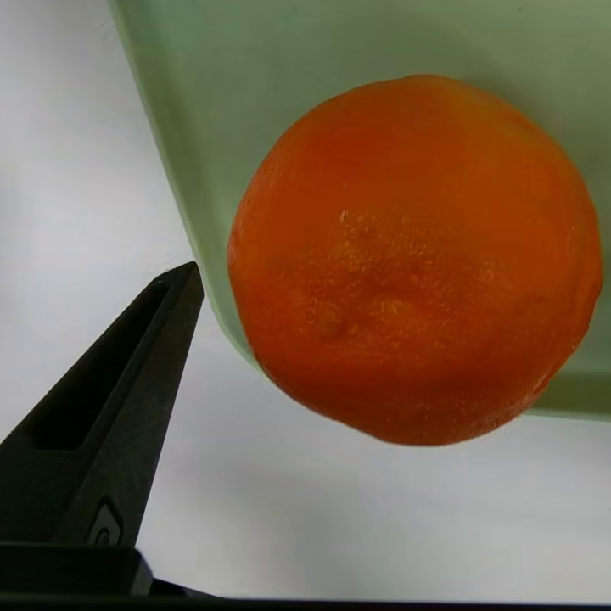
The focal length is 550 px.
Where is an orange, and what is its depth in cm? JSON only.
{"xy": [413, 247], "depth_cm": 8.3}
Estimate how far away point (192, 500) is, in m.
0.279
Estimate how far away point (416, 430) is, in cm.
9.9
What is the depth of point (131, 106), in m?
0.178
